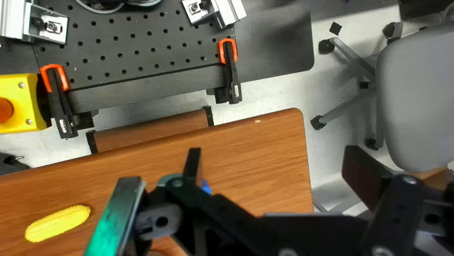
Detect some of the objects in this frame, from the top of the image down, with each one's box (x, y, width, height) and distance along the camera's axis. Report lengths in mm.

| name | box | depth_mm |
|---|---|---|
| black perforated metal plate | [34, 0, 200, 89] | 403 |
| metal bracket | [0, 0, 68, 44] | 346 |
| gray office chair | [311, 22, 143, 149] | 862 |
| black orange clamp | [215, 38, 27, 66] | 443 |
| black orange clamp | [40, 64, 38, 75] | 381 |
| yellow emergency stop box | [0, 73, 48, 60] | 355 |
| yellow toy corn | [25, 205, 65, 37] | 389 |

